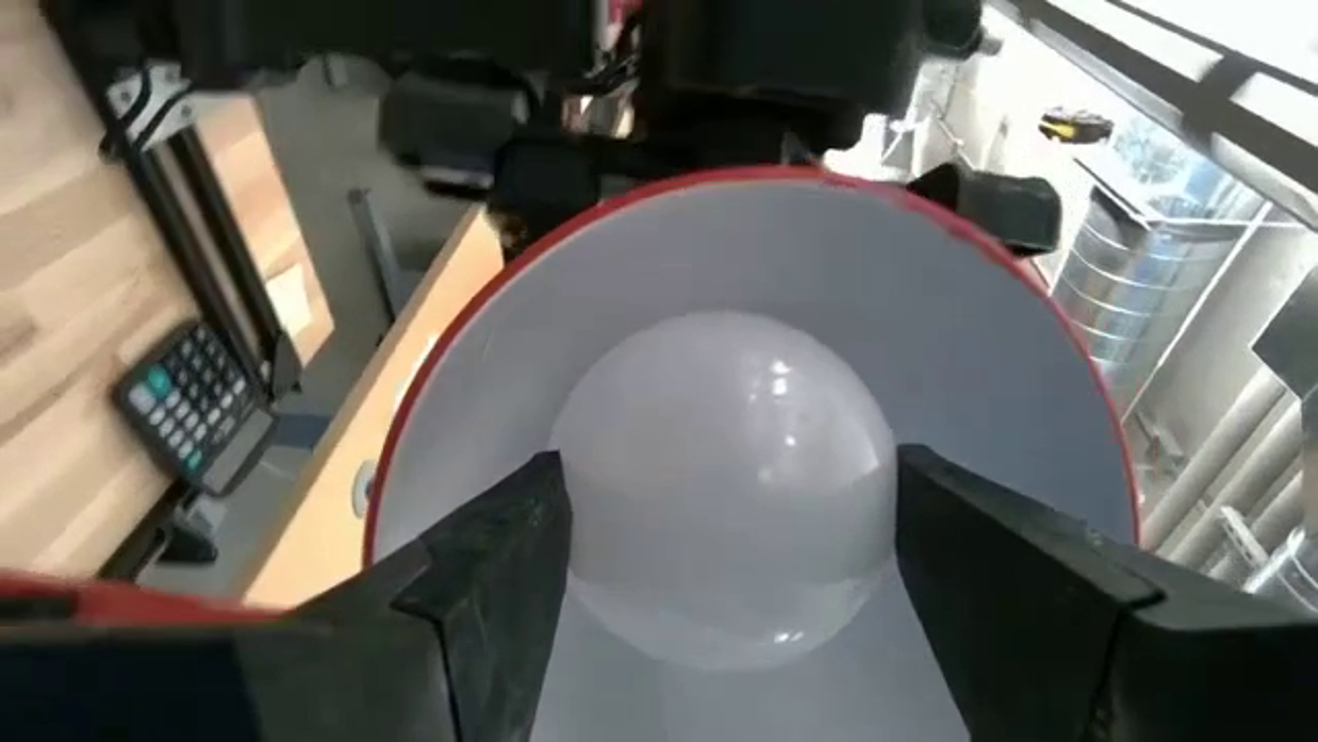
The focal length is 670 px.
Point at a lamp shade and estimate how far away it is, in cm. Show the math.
Position in the image: (730, 297)
Opposite edges: (384, 454), (1125, 454)
Size in the image = 1125 - 384 = 741 px
Real size ≈ 11.8 cm
Depth = focal length · real size / size in the image = 670 · 11.8 / 741 = 10.7 cm
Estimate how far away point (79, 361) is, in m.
0.531
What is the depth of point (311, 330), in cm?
82.4
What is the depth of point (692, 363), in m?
0.096
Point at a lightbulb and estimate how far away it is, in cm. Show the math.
Position in the image: (725, 446)
Opposite edges: (706, 314), (752, 666)
Size in the image = √((752 - 706)² + (666 - 314)²) = 355 px
Real size ≈ 5.3 cm
Depth = focal length · real size / size in the image = 670 · 5.3 / 355 = 10.0 cm
